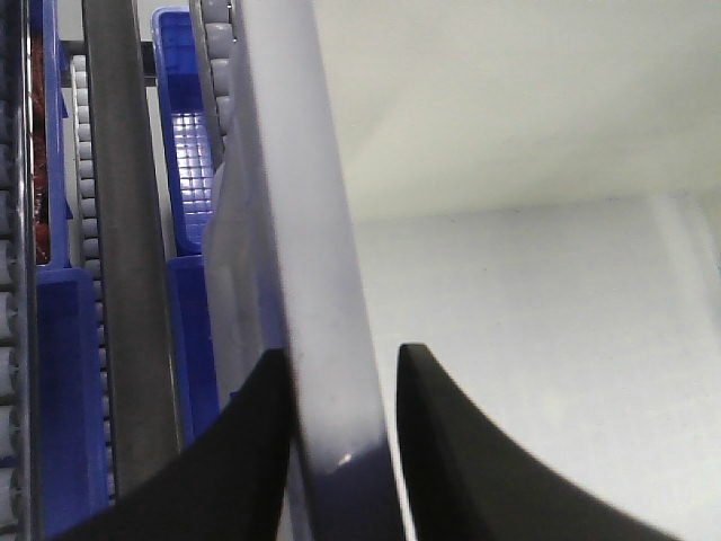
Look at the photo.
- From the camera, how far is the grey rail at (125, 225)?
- I'd say 36.4cm.
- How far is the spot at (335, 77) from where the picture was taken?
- Approximately 19.2cm.
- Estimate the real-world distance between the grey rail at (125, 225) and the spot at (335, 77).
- Somewhere around 22.7cm.
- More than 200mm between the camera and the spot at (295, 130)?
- nope
